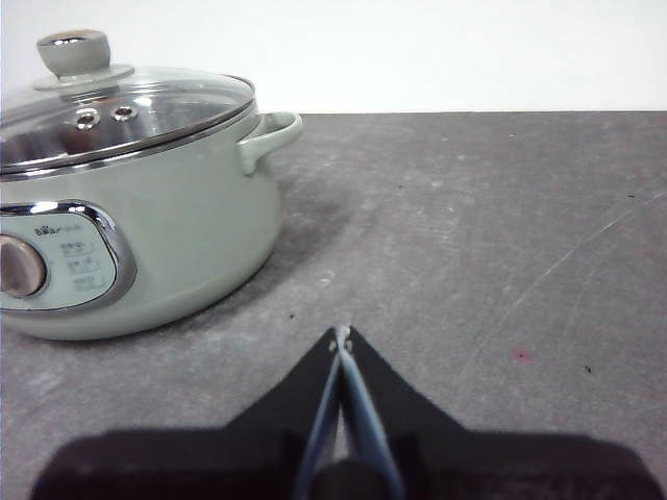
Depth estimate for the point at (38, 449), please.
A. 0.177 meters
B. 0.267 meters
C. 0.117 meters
B
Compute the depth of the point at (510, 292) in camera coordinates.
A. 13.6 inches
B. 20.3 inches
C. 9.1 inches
A
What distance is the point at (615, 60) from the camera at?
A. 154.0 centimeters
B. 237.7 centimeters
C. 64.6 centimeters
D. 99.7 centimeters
C
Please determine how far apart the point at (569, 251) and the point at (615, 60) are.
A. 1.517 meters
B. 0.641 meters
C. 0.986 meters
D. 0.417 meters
D
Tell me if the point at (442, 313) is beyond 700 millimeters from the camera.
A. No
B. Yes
A
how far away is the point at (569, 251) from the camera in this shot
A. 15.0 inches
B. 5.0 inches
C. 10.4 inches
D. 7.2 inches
A
